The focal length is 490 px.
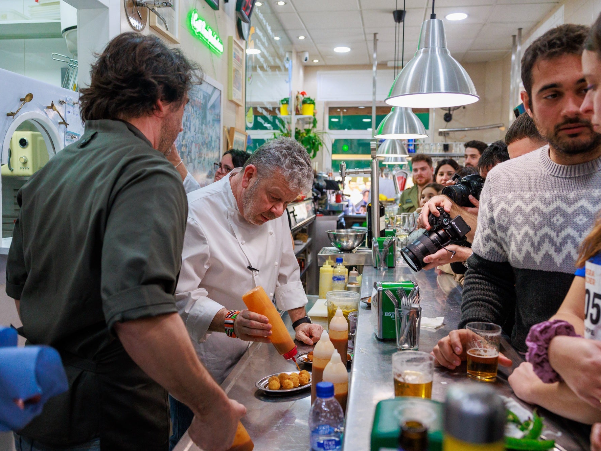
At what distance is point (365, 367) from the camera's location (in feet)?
4.44

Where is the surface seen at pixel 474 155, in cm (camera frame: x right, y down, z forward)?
(203, -82, 572)

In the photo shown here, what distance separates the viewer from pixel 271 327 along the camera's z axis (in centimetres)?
165

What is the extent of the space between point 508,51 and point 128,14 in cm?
785

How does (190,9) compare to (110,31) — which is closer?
(110,31)

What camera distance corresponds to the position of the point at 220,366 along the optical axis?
2051mm

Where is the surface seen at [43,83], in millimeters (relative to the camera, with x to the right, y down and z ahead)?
(-1233, -682, 2312)

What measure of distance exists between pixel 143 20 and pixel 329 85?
7.46m

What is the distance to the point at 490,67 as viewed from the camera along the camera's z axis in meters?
9.78

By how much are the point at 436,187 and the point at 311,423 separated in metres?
4.15

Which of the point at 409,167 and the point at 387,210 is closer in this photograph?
the point at 387,210

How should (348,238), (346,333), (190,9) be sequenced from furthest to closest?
(190,9)
(348,238)
(346,333)

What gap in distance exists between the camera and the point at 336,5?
6702 millimetres

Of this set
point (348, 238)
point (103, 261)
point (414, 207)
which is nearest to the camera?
point (103, 261)

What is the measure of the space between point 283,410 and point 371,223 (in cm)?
246

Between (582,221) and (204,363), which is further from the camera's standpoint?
(204,363)

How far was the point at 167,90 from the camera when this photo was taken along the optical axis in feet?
4.45

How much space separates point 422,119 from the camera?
10.6m

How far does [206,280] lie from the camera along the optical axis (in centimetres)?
204

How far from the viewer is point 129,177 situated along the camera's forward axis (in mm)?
1083

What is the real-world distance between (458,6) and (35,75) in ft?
17.6

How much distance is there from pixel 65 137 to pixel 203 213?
3.30ft

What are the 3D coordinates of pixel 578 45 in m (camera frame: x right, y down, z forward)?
(0.77, -0.50, 1.36)
